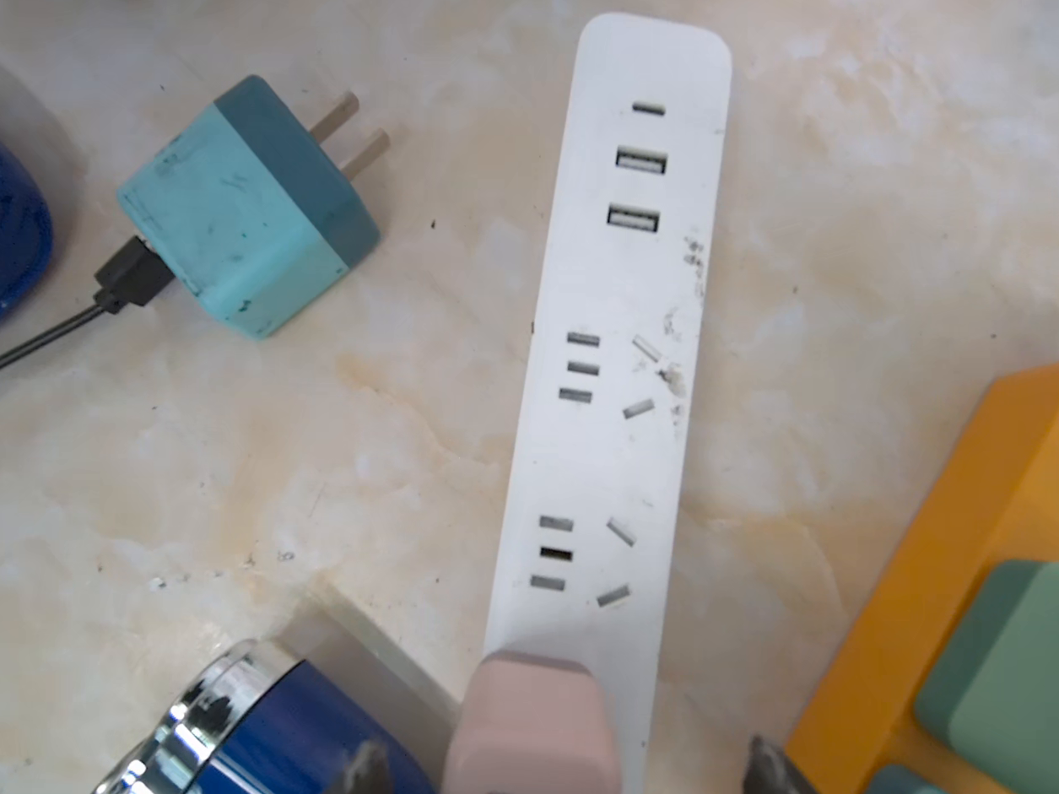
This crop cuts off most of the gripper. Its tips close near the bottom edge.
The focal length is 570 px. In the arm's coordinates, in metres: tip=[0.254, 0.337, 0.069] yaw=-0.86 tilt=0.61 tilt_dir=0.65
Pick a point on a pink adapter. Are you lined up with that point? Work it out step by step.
Pink adapter: at (522, 720)
Where the gripper would land if lowered vertically: (570, 782)
Error right in the picture ≈ -0.008 m
Error up in the picture ≈ 0.012 m
Picture right, in the arm's axes = (cos(yaw), sin(yaw)) = (cos(-0.86), sin(-0.86)) = (0.652, -0.758)
Picture up, in the arm's axes = (-sin(yaw), cos(yaw)) = (0.758, 0.652)
Move = error right × picture right + error up × picture up = -0.008 × (0.652, -0.758) + 0.012 × (0.758, 0.652) = (0.004, 0.014) m
New position = tip + move = (0.254, 0.337) + (0.004, 0.014) = (0.258, 0.351) m
Length of the move = √(0.004² + 0.014²) = 0.015 m
Lined up (within 0.02 m)? 0.015 < 0.02, so yes
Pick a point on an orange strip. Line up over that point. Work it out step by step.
Orange strip: at (1003, 515)
Where the gripper would land if lowered vertically: (570, 782)
Error right in the picture ≈ 0.100 m
Error up in the picture ≈ 0.044 m
Picture right, in the arm's axes = (cos(yaw), sin(yaw)) = (cos(-0.86), sin(-0.86)) = (0.652, -0.758)
Picture up, in the arm's axes = (-sin(yaw), cos(yaw)) = (0.758, 0.652)
Move = error right × picture right + error up × picture up = 0.100 × (0.652, -0.758) + 0.044 × (0.758, 0.652) = (0.099, -0.047) m
New position = tip + move = (0.254, 0.337) + (0.099, -0.047) = (0.353, 0.290) m
Length of the move = √(0.099² + (-0.047)²) = 0.110 m
Lined up to begin with (within 0.02 m)? 0.110 ≥ 0.02, so no
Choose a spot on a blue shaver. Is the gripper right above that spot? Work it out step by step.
Blue shaver: at (265, 744)
Where the gripper would land if lowered vertically: (570, 782)
Error right in the picture ≈ -0.062 m
Error up in the picture ≈ -0.002 m
Picture right, in the arm's axes = (cos(yaw), sin(yaw)) = (cos(-0.86), sin(-0.86)) = (0.652, -0.758)
Picture up, in the arm's axes = (-sin(yaw), cos(yaw)) = (0.758, 0.652)
Move = error right × picture right + error up × picture up = -0.062 × (0.652, -0.758) + (-0.002) × (0.758, 0.652) = (-0.042, 0.046) m
New position = tip + move = (0.254, 0.337) + (-0.042, 0.046) = (0.212, 0.383) m
Length of the move = √((-0.042)² + 0.046²) = 0.062 m
Lined up (within 0.02 m)? 0.062 ≥ 0.02, so no
